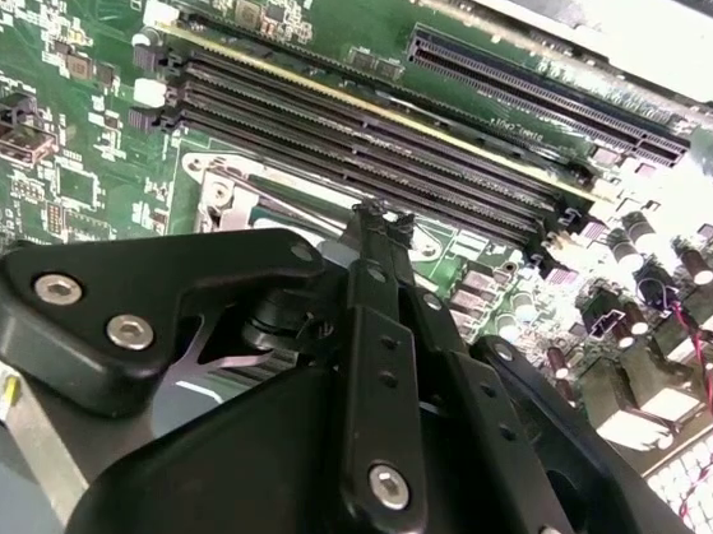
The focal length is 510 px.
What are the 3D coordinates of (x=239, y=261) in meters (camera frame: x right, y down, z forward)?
(-0.023, -0.001, 0.097)

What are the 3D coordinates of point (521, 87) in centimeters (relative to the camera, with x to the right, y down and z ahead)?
(4.8, -5.2, 14.9)

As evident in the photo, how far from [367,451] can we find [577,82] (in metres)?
0.14

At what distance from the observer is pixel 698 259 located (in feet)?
0.60

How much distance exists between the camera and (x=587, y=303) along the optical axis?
205 millimetres

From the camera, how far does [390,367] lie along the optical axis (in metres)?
0.08

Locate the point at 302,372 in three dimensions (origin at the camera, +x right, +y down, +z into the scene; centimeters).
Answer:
(-0.9, 1.8, 8.5)

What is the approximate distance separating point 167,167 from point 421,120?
0.327 feet

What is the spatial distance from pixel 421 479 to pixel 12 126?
0.619ft

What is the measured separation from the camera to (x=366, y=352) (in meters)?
0.09

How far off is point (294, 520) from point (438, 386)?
0.04 metres

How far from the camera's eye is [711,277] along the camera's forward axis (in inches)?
6.99

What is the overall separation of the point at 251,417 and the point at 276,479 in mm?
10

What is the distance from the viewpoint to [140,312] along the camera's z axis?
0.07 meters

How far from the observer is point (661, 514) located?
86 mm

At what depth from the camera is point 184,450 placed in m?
0.06

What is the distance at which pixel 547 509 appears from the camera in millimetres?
71

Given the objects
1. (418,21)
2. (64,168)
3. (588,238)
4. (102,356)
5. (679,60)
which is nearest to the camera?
(102,356)

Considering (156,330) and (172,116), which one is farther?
(172,116)

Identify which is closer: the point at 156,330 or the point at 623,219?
the point at 156,330

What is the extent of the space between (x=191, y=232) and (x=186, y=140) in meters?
0.04

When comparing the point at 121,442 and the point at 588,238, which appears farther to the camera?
the point at 588,238

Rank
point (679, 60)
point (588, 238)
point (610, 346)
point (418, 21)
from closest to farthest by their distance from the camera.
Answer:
point (679, 60) < point (418, 21) < point (588, 238) < point (610, 346)
